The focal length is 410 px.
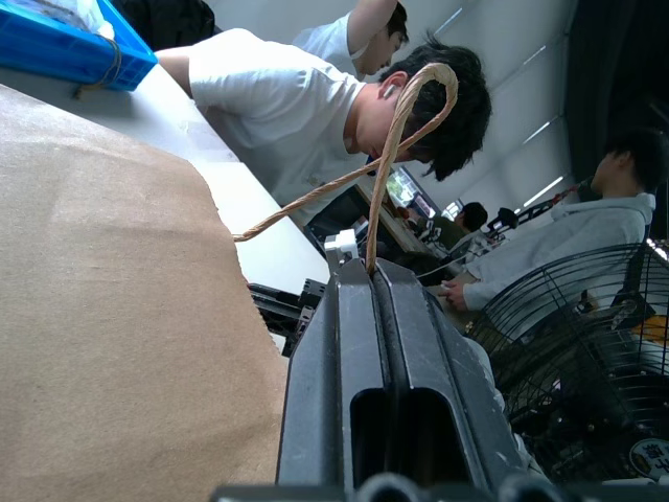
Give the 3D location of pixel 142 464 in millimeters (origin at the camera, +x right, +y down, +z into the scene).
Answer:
(-49, 54, 104)

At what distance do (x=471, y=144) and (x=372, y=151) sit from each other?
0.620 ft

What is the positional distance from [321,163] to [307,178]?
4.6 cm

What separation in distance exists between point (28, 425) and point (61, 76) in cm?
40.0

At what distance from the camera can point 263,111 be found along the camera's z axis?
0.771 m

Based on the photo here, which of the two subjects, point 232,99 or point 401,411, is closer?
point 401,411

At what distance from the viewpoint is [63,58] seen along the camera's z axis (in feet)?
1.211

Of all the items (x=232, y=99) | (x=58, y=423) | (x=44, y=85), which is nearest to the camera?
(x=58, y=423)

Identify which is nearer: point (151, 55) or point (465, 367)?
point (465, 367)

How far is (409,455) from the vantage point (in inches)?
2.53

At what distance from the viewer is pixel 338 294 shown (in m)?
0.075

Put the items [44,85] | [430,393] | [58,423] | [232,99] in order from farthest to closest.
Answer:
[232,99]
[44,85]
[58,423]
[430,393]

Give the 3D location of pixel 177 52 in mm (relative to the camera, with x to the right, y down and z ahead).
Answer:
(-281, -359, 731)

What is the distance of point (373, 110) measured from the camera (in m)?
0.785

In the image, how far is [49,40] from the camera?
34.4 centimetres

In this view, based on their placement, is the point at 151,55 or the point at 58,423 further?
the point at 151,55

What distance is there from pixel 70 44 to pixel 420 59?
1.862 ft

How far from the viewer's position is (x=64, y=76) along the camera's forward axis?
0.388m

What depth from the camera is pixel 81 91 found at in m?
0.399

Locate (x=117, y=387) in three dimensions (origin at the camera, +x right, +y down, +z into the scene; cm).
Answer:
(-5.9, 3.7, 11.1)

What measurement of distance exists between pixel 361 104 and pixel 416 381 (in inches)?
31.94

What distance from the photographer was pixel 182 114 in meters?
0.606

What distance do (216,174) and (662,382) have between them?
2.107 feet
